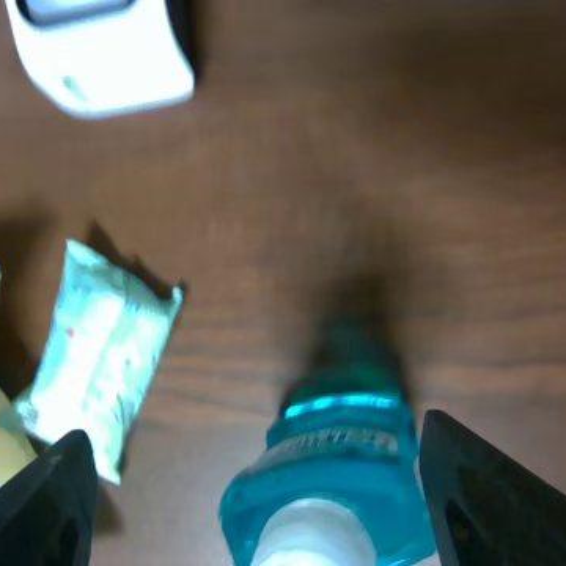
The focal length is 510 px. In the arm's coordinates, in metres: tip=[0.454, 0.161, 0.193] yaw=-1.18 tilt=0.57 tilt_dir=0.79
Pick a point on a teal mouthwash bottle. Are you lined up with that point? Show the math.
Teal mouthwash bottle: at (321, 508)
Going straight down, the gripper lands at: (328, 374)
Offset right in the image ≈ 0.010 m
Offset up in the image ≈ -0.023 m
Image right, in the arm's axes = (cos(yaw), sin(yaw)) = (cos(-1.18), sin(-1.18)) = (0.381, -0.925)
Image up, in the arm's axes = (-sin(yaw), cos(yaw)) = (0.925, 0.381)
Move = offset right × image right + offset up × image up = 0.010 × (0.381, -0.925) + (-0.023) × (0.925, 0.381) = (-0.017, -0.018) m
Goal = tip + move = (0.454, 0.161) + (-0.017, -0.018) = (0.437, 0.143) m
Length of the move = √((-0.017)² + (-0.018)²) = 0.025 m
Lined up (within 0.02 m)? 0.025 ≥ 0.02, so no
